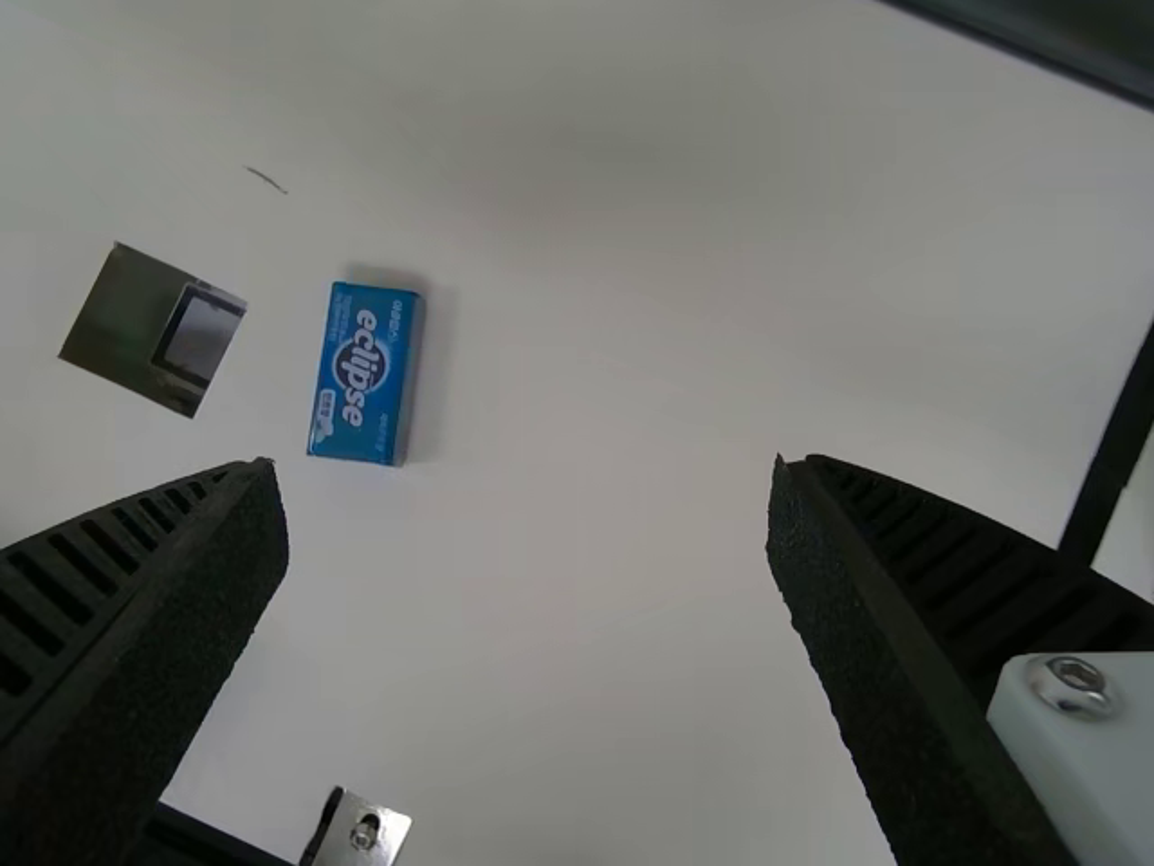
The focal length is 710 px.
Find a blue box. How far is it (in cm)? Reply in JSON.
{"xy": [363, 405], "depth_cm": 30.5}
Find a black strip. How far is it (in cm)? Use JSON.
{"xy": [1127, 432], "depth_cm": 32.5}
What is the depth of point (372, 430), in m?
0.30
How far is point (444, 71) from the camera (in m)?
0.34
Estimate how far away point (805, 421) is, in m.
0.33
